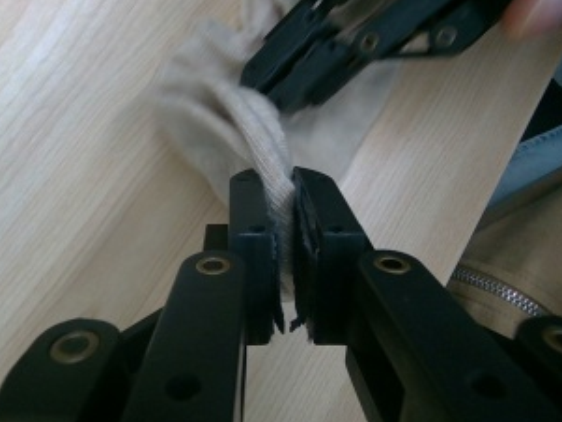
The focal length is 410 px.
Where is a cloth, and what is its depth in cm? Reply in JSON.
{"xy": [226, 129], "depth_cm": 12.9}
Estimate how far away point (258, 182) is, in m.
0.10
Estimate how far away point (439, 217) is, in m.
0.19
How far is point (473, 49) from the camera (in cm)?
20.0
